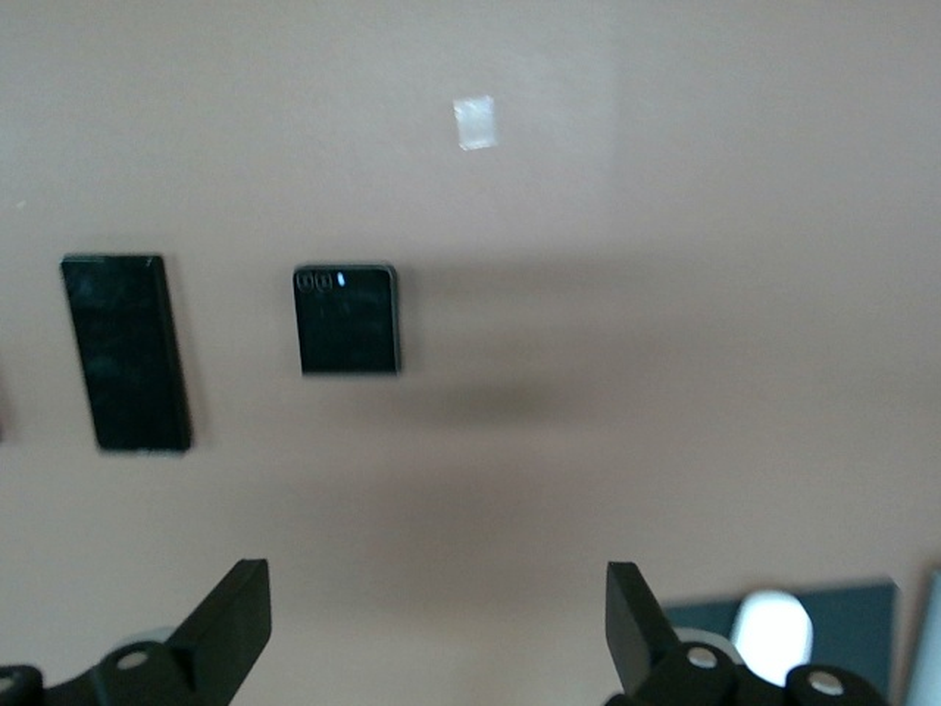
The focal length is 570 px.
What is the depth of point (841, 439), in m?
0.443
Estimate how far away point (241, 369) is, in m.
0.440
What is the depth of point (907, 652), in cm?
50.2
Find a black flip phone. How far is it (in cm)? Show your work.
Position in the image: (347, 318)
Edge pixels: (345, 266), (348, 376)
Size in pixels = √((348 - 345)² + (376 - 266)²) = 110 px
Physical size ≈ 8.3 cm
Distance from the camera = focal length × physical size / size in pixels = 570 × 8.3 / 110 = 43.0 cm
